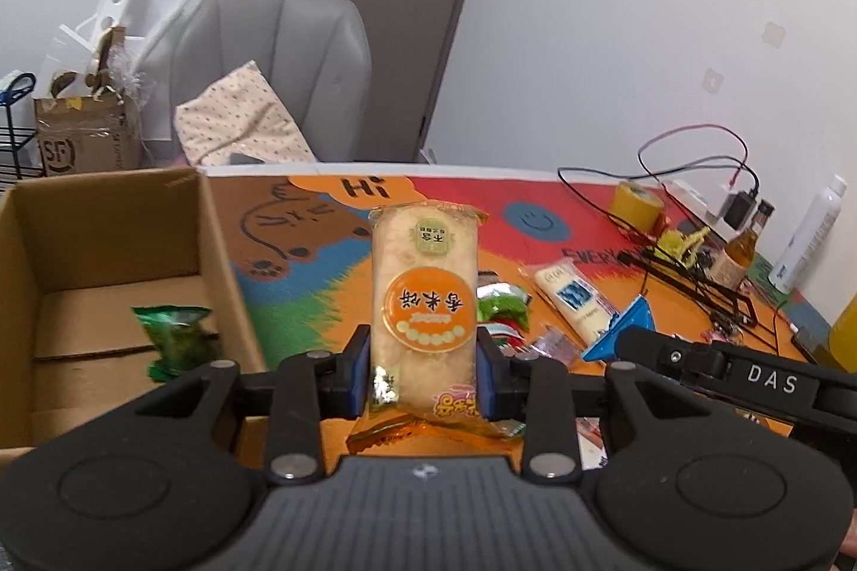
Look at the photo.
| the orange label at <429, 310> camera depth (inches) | 5.4 |
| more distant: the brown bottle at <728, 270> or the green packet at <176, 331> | brown bottle |
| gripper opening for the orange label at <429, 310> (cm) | 3.0 |
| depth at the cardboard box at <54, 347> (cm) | 22.2 |
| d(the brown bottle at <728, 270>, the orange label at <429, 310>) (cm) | 58.3 |
